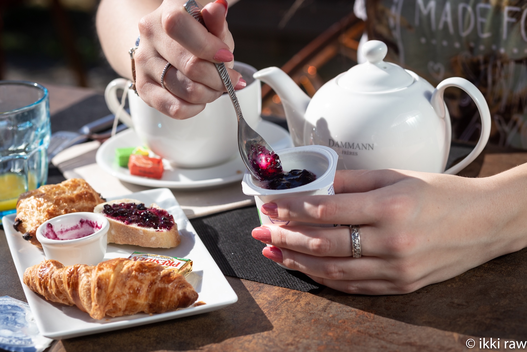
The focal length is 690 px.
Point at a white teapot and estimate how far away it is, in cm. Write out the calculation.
Pixel: (378, 116)
Edge pixels: (253, 76), (489, 133)
Size in pixels = √((489 − 253)² + (133 − 76)²) = 243 px
True size ≈ 19.3 cm
Depth = focal length × true size ÷ size in pixels = 690 × 19.3 ÷ 243 = 54.8 cm
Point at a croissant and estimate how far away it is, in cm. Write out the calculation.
Pixel: (110, 286)
Edge pixels: (23, 280), (196, 293)
Size in pixels = √((196 − 23)² + (293 − 280)²) = 173 px
True size ≈ 11.9 cm
Depth = focal length × true size ÷ size in pixels = 690 × 11.9 ÷ 173 = 47.5 cm
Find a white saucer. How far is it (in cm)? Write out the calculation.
Pixel: (182, 173)
Edge pixels: (101, 167), (291, 147)
Size in pixels = √((291 − 101)² + (167 − 147)²) = 191 px
True size ≈ 19.2 cm
Depth = focal length × true size ÷ size in pixels = 690 × 19.2 ÷ 191 = 69.4 cm
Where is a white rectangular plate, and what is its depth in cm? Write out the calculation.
Pixel: (81, 320)
Edge pixels: (24, 291), (215, 262)
Size in pixels = √((215 − 24)² + (291 − 262)²) = 193 px
True size ≈ 14.0 cm
Depth = focal length × true size ÷ size in pixels = 690 × 14.0 ÷ 193 = 50.1 cm
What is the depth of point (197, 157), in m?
0.688
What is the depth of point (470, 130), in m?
0.850
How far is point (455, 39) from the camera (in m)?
0.824
